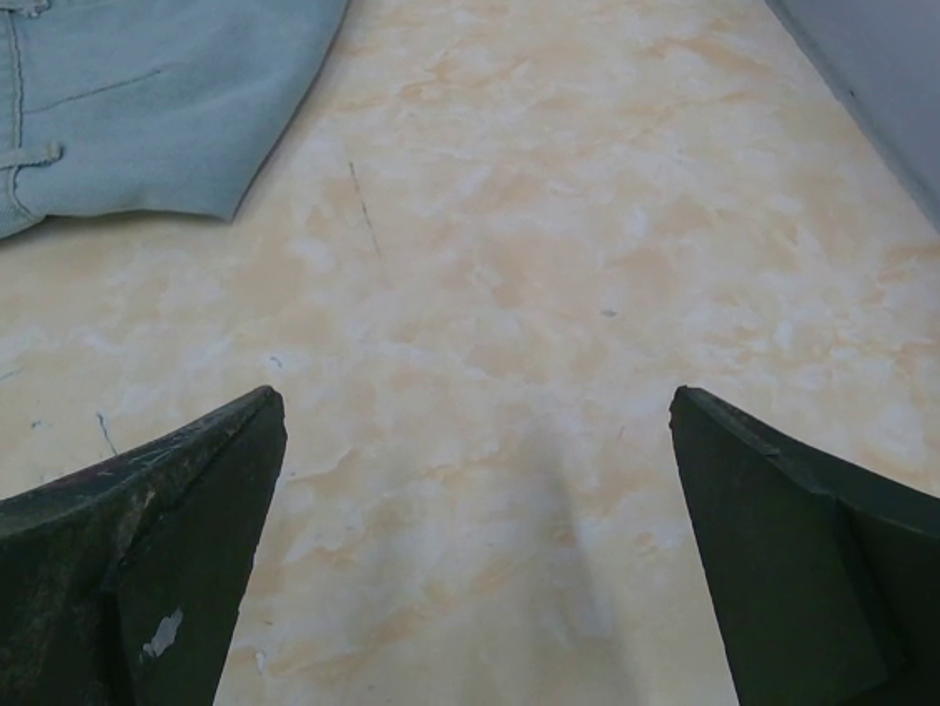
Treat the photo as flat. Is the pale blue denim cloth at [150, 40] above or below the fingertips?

above

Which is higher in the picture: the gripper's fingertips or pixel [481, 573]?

the gripper's fingertips

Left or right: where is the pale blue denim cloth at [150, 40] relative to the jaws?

left

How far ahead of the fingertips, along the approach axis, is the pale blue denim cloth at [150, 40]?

roughly 251mm

